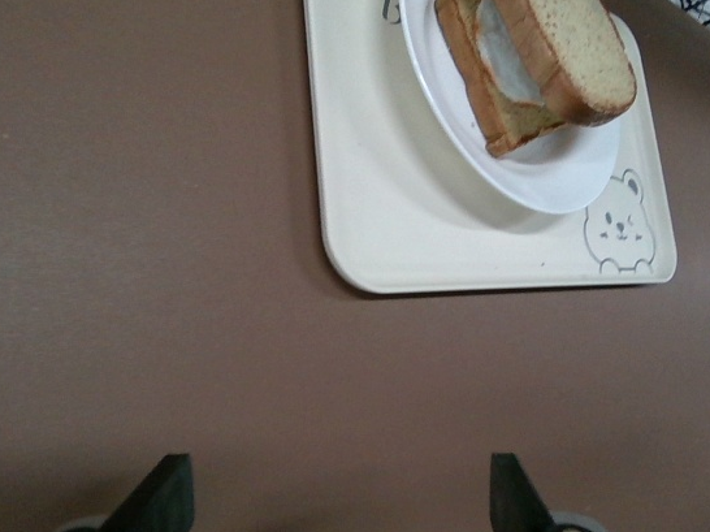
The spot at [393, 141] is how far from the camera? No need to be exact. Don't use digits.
Thirty-one centimetres

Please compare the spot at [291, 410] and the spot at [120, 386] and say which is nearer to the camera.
The spot at [120, 386]

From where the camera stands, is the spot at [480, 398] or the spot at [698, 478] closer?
The spot at [480, 398]

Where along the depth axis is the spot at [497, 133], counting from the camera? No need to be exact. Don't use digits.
Thirty-four centimetres

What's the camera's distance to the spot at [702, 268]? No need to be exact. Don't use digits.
Fifty-one centimetres

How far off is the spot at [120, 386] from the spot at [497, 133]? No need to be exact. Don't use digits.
Twenty-eight centimetres

